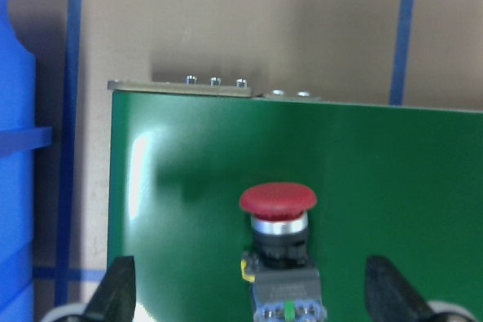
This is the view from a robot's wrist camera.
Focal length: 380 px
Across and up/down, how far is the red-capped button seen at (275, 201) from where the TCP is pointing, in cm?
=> Approximately 1.6 cm right and 1.1 cm up.
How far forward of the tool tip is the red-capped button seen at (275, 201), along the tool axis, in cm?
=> 5.2 cm in the pointing direction.
